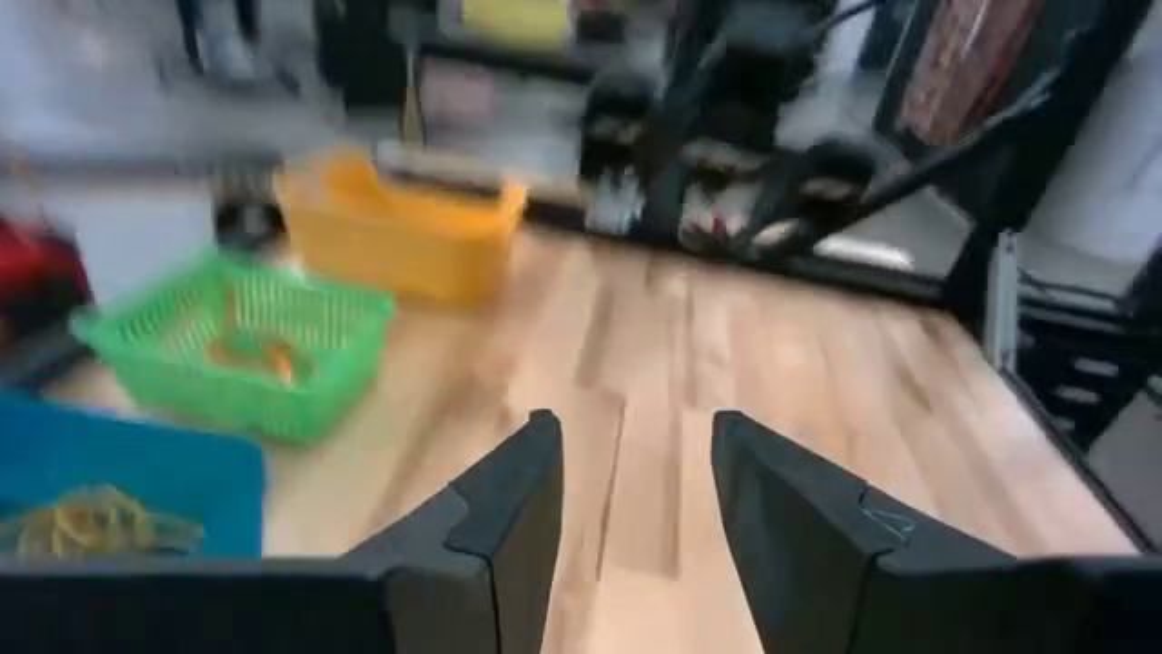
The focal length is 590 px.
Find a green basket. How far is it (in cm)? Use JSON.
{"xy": [273, 306], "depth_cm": 42.7}
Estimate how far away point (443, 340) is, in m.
0.479
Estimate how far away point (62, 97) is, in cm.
319.9
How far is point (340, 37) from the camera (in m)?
3.651
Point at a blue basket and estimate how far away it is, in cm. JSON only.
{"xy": [187, 471], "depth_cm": 28.1}
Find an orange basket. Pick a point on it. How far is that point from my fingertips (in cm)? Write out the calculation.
Where the fingertips would meet: pixel (640, 435), depth: about 11.0 cm
Orange basket: pixel (405, 237), depth: about 47.6 cm
Forward = object depth - fingertip depth = 47.6 - 11.0 = 36.6 cm
Right of the fingertips: about -15.6 cm
Down from the fingertips: about -9.6 cm
Distance = sqrt(forward^2 + right^2 + down^2) = sqrt(36.6^2 + (-15.6)^2 + (-9.6)^2) = 40.9 cm
